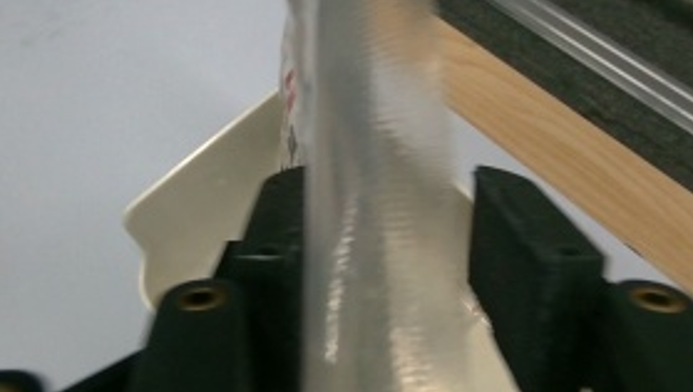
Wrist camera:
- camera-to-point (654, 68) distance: 1082 millimeters
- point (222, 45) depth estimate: 403 millimeters
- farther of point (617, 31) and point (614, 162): point (617, 31)
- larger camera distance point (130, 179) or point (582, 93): point (582, 93)
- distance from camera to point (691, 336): 63 millimeters
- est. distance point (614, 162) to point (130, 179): 325 millimeters
